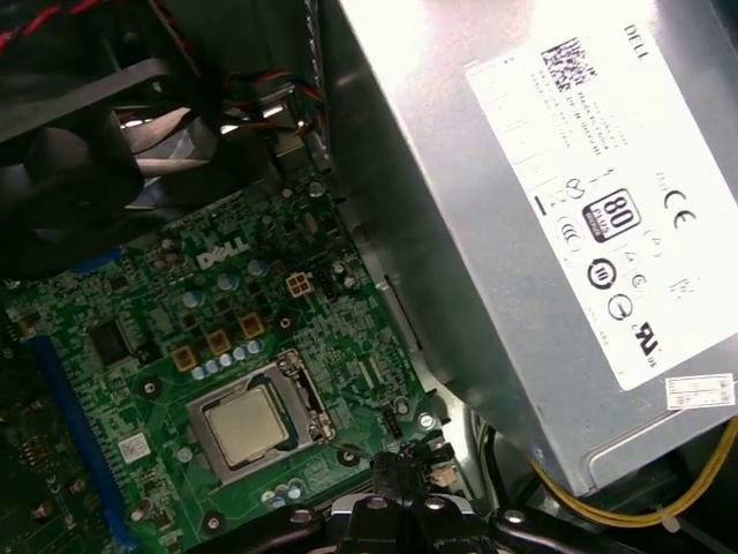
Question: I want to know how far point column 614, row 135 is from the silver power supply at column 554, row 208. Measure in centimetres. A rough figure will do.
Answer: roughly 2 centimetres

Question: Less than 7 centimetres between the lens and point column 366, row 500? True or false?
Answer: false

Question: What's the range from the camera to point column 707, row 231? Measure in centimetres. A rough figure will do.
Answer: roughly 10 centimetres

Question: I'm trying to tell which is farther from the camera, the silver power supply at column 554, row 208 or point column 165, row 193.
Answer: point column 165, row 193

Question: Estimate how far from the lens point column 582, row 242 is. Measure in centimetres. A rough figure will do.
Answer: roughly 10 centimetres

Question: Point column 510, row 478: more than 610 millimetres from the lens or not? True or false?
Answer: false

